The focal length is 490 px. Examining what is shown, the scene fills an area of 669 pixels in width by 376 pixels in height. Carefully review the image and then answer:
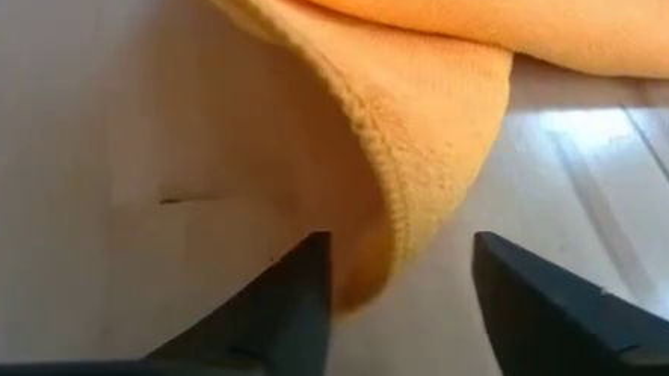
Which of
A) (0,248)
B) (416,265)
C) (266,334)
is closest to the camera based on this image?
(266,334)

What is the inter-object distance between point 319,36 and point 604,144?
0.11 metres

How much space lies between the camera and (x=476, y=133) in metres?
0.13

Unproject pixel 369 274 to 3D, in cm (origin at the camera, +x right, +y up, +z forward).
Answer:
(0.8, -2.0, 11.8)

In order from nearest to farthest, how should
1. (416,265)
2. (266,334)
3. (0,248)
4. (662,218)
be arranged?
(266,334) < (0,248) < (416,265) < (662,218)

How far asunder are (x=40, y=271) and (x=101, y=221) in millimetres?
15

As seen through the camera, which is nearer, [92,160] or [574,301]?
[574,301]

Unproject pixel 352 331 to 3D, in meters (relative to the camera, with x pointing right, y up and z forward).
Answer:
(0.004, -0.032, 0.112)

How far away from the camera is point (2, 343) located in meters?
0.10

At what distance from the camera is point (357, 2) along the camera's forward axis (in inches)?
5.55

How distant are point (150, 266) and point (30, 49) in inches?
2.64

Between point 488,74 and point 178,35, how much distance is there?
3.67 inches

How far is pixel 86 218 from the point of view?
0.11 metres

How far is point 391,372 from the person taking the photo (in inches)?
4.31

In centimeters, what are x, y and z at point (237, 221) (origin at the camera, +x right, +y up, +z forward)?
(-2.2, -0.8, 11.8)

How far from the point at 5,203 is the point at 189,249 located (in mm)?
39

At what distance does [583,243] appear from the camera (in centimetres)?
14.1

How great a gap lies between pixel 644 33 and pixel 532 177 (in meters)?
0.08

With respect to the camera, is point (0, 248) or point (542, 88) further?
point (542, 88)

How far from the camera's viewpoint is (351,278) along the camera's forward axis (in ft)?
0.39

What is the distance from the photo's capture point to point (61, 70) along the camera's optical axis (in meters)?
0.13

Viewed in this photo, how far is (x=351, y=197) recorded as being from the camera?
5.07 inches

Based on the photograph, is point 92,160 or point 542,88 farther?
point 542,88
